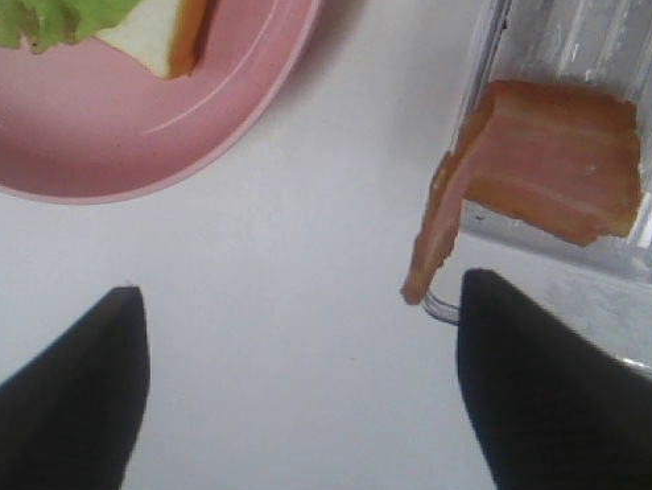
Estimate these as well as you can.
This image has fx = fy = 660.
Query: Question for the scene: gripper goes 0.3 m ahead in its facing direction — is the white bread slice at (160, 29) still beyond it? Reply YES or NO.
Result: NO
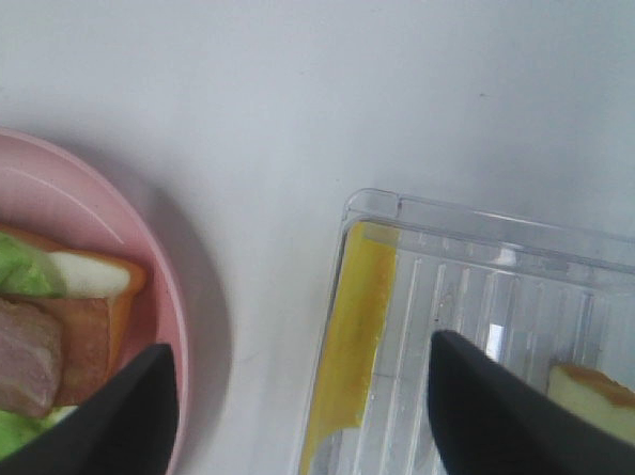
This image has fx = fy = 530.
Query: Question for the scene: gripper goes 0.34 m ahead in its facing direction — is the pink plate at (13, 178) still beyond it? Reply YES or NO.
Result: NO
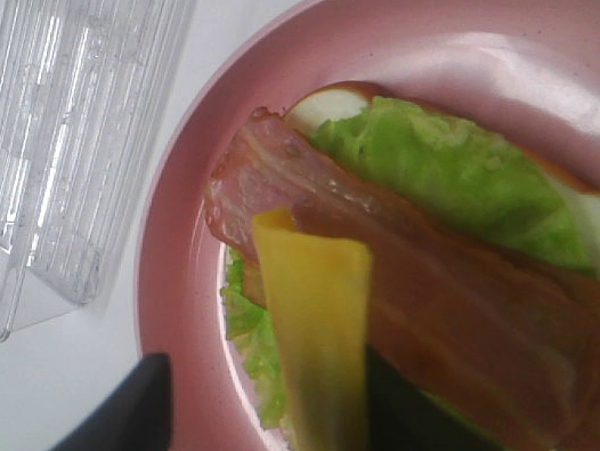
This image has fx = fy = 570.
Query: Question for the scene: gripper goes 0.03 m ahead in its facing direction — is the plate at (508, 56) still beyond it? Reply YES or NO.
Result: YES
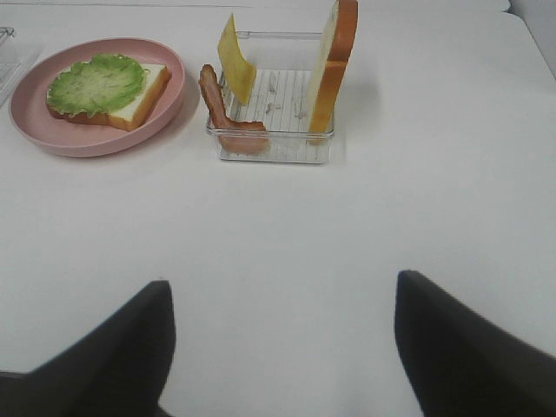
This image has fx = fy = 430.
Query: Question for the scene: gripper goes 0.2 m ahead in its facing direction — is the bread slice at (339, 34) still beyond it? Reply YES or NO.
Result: YES
